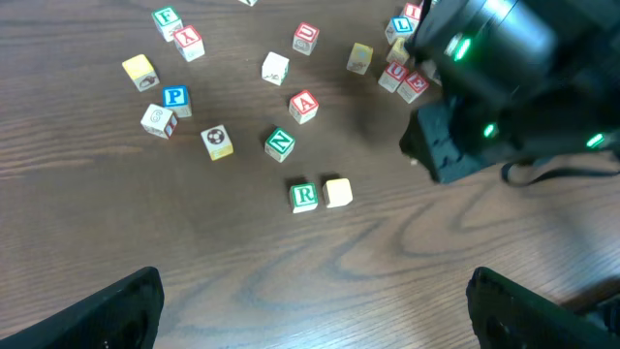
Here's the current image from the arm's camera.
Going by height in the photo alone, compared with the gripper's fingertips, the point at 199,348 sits lower.
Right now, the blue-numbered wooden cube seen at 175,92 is 382mm from the gripper tips.
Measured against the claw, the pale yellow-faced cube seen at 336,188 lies right.
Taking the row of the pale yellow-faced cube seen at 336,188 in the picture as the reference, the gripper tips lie below it.
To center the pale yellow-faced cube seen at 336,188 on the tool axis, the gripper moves 31mm to the right and 122mm down.
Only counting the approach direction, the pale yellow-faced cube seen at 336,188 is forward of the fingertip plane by 286mm.
